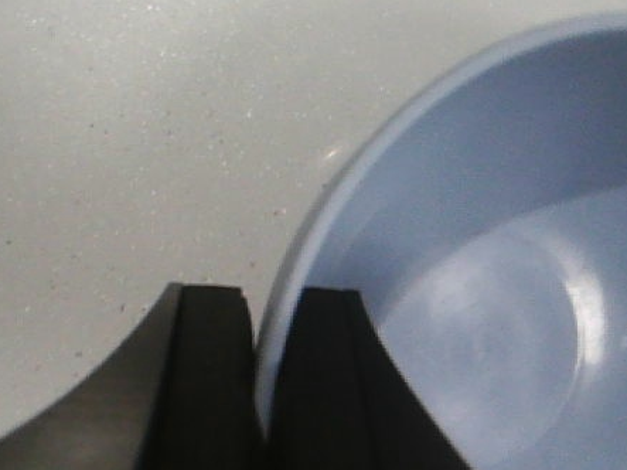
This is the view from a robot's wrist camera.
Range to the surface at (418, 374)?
From the lens, the surface at (418, 374) is about 17.1 centimetres away.

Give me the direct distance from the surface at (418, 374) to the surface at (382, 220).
From the surface at (418, 374) to the surface at (382, 220) it is 4.2 centimetres.

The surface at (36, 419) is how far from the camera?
Seen from the camera, the surface at (36, 419) lies at a depth of 7.6 centimetres.

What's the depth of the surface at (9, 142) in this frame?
The camera depth at the surface at (9, 142) is 17.1 centimetres.

